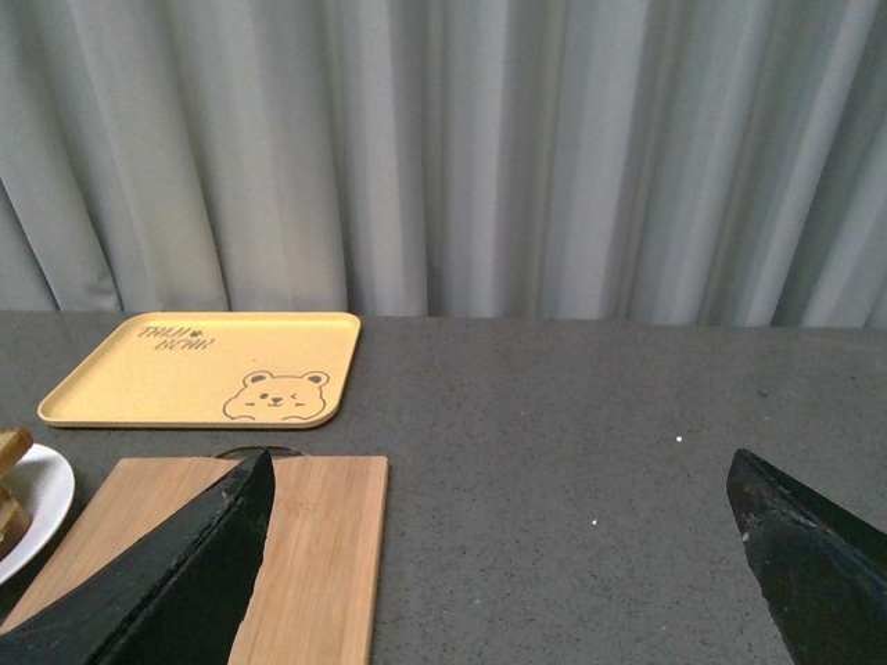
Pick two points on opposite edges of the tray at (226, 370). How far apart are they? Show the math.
Actual span ≈ 31.3 cm
Edges: (74, 370), (348, 370)
Apparent span = 348 − 74 = 274 px
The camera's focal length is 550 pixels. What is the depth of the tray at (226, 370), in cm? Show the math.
Depth = focal length × actual span / apparent span = 550 × 31.3 / 274 = 62.8 cm
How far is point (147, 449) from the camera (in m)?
0.526
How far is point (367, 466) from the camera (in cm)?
47.7
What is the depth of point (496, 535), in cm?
43.3
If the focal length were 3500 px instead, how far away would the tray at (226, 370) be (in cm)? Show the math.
Depth = focal length × actual span / apparent span = 3500 × 31.3 / 274 = 399.8 cm
